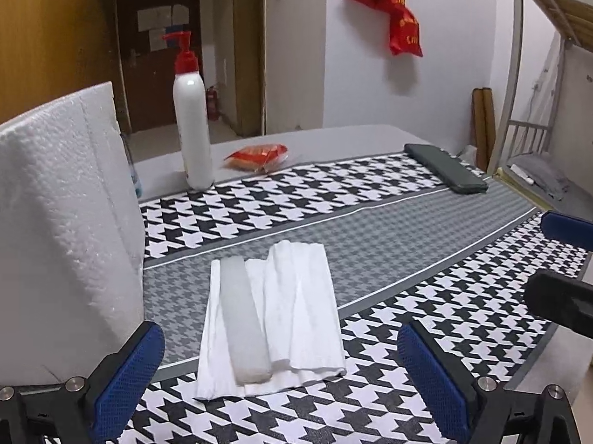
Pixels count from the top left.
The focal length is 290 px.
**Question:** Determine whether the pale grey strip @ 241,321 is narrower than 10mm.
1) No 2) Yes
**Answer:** 1

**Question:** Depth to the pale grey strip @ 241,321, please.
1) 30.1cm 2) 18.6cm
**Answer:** 2

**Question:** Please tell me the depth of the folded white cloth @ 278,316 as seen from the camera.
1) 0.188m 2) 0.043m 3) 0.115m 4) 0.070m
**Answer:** 1

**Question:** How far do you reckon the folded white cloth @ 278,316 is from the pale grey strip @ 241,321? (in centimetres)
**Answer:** 2.5cm

